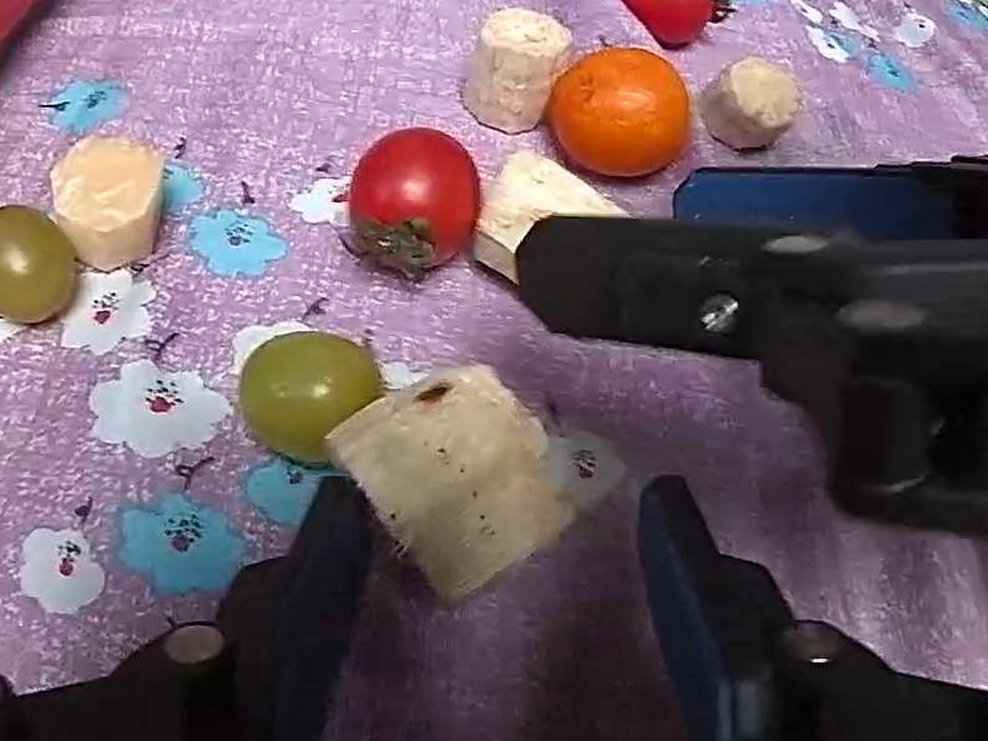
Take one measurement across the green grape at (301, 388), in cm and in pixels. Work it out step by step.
Actual span ≈ 2.5 cm
Opposite edges: (258, 444), (343, 336)
Apparent span = √((343 - 258)² + (444 - 336)²) = 137 px
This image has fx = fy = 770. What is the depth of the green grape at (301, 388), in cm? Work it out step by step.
Distance from the camera = focal length × actual span / apparent span = 770 × 2.5 / 137 = 14.1 cm
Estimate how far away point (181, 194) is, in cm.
17.3
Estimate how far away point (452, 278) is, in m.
0.173
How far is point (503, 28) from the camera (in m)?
0.195
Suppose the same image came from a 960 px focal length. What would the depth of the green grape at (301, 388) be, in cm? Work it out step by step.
Distance from the camera = focal length × actual span / apparent span = 960 × 2.5 / 137 = 17.5 cm
